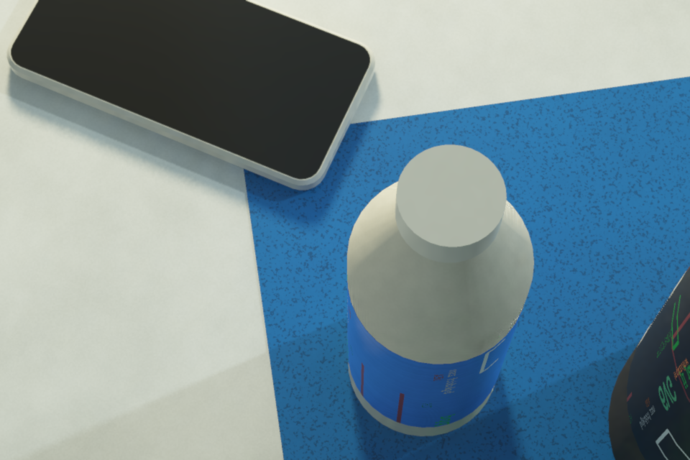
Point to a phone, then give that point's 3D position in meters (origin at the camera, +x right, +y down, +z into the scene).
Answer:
(205, 76), at (-0.057, -0.062, 0.592)

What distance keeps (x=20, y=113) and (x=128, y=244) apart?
0.074 m

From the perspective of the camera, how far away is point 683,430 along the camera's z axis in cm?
45.1

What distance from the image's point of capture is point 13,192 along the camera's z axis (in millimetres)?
584

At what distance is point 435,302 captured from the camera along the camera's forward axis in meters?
0.421

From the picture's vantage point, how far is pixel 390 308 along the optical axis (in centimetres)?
43.0

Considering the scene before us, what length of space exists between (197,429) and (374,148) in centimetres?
13.4

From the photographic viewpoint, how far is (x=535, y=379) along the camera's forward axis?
0.555m

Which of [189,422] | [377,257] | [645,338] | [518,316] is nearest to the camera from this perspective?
[377,257]

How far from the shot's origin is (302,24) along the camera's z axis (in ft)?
1.968

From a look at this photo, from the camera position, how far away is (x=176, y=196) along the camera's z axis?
58.3 centimetres

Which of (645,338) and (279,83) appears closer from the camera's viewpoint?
(645,338)

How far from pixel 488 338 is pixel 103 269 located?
0.635ft

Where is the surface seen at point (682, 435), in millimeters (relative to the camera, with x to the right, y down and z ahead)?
(105, 64, 454)

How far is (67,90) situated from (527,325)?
20.7cm

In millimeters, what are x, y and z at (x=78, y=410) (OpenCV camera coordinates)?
(-101, 68, 552)

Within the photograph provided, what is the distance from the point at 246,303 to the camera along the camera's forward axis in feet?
1.860

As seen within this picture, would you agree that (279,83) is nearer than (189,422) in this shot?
No
